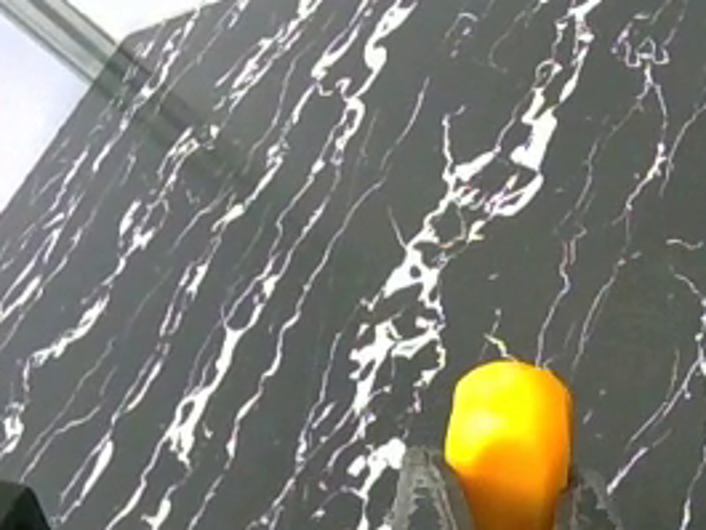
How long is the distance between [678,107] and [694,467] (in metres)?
0.143

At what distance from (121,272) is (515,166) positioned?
0.274m

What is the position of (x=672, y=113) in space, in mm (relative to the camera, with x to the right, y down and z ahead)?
(109, -52, 348)

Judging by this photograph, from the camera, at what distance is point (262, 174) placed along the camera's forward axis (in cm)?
54.6

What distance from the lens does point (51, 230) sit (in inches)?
28.11

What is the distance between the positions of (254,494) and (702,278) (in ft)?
0.596

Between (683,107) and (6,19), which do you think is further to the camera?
(6,19)

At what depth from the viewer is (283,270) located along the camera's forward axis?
18.49 inches

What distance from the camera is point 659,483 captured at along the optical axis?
25.9cm

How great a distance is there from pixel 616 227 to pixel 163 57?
1.677ft

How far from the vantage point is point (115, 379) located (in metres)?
0.518

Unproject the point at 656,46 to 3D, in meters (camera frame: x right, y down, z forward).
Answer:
(0.111, -0.081, 0.378)

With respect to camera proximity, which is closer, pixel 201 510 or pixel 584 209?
pixel 584 209

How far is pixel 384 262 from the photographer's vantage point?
41.7 centimetres

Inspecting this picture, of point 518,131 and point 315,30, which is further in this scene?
point 315,30

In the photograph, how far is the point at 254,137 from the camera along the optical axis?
58.0 cm

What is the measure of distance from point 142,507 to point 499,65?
0.233 meters

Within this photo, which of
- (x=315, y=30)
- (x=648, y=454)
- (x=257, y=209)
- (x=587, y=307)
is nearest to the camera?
(x=648, y=454)

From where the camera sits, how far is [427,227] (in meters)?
0.410

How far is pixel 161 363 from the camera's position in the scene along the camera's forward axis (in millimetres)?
495

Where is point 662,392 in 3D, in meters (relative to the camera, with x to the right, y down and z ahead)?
(0.085, 0.035, 0.277)

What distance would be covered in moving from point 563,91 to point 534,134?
2.2 centimetres

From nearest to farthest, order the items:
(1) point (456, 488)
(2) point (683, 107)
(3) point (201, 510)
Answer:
(1) point (456, 488) < (2) point (683, 107) < (3) point (201, 510)
